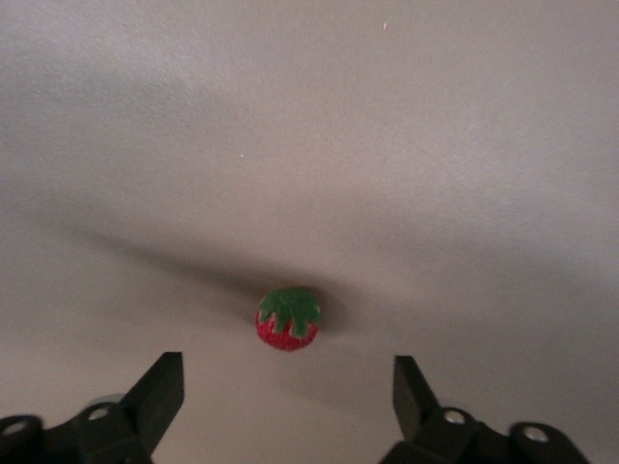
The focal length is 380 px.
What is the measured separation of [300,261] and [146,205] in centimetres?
8.1

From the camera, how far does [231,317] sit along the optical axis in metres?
0.199

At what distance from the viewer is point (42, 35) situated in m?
0.166

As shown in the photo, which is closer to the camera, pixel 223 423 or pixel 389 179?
pixel 389 179

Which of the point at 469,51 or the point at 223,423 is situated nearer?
the point at 469,51

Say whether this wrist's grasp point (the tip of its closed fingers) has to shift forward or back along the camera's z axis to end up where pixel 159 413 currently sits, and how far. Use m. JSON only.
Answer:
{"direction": "back", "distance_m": 0.036}

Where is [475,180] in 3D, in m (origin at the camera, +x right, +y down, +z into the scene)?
(0.080, -0.027, 0.183)

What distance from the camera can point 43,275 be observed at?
0.193 meters

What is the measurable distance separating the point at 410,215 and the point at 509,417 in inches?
5.36

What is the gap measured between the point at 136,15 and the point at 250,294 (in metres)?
0.139

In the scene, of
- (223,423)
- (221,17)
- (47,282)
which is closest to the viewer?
(221,17)

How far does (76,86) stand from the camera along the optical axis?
0.171 metres

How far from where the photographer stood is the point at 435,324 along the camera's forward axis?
0.660 ft

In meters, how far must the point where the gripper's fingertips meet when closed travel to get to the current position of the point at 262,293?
0.048

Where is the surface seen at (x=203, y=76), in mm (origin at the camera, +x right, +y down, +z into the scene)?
(-50, -73, 171)

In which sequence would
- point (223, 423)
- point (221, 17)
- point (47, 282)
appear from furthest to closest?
point (223, 423) → point (47, 282) → point (221, 17)

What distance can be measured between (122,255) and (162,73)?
9.1 cm

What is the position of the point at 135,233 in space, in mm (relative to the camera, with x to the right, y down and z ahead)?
(-89, -1, 188)

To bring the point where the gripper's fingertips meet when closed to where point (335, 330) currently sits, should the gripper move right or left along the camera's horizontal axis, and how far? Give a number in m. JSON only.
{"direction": "right", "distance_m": 0.022}

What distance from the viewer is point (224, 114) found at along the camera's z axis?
0.175 m

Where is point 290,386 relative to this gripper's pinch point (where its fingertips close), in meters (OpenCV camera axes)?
(-0.002, 0.022, 0.045)

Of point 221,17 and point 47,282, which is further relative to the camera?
point 47,282

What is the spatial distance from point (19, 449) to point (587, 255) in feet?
0.790

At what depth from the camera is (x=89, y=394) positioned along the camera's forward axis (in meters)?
0.210

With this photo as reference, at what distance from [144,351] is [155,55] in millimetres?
150

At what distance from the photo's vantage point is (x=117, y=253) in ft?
0.624

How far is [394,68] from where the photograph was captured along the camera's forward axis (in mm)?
170
